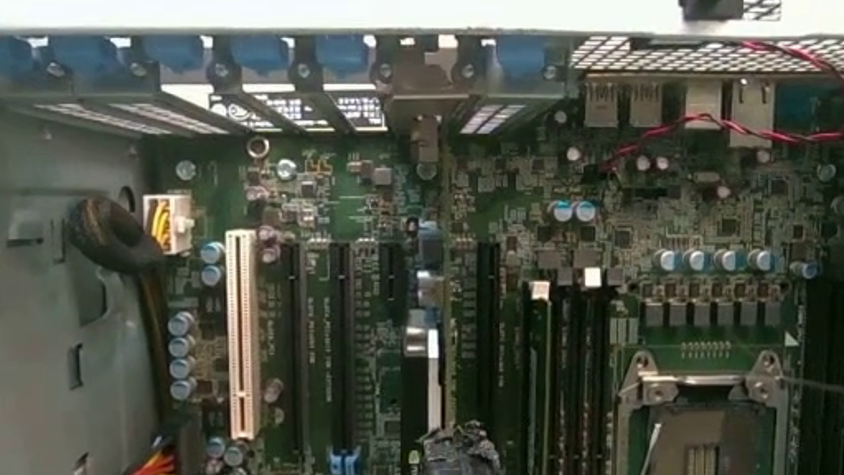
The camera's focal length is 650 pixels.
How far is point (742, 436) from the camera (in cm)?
28.3
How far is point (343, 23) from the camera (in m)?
0.121
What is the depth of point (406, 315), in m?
0.277
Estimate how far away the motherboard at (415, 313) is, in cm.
28.0
